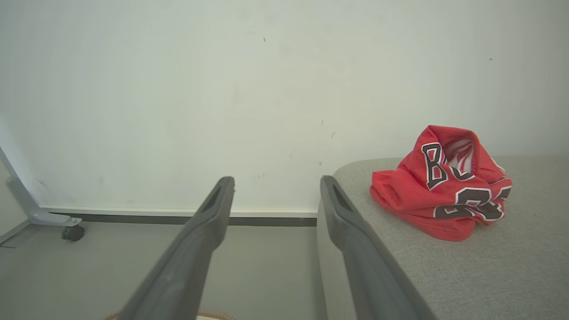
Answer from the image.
(1) Which is the more distant of the spot at x=324, y=258 and the spot at x=170, y=41?
Solution: It's the spot at x=170, y=41.
(2) Along the viewing direction, how far away is the spot at x=339, y=162?
Solution: 656 mm.
(3) Camera-to-spot at x=295, y=155 range?
Solution: Roughly 654 mm from the viewpoint.
(4) Where along the depth axis is the spot at x=452, y=261, counting from the camera?
Solution: The spot at x=452, y=261 sits about 242 mm away.
(5) Estimate the depth separation of the spot at x=315, y=179 relative to the spot at x=473, y=219.
Solution: The spot at x=315, y=179 sits 430 mm further back.
(6) How far would I have to move to get from the spot at x=473, y=219 to the spot at x=315, y=179 in a straight line?
Solution: I get 453 mm.
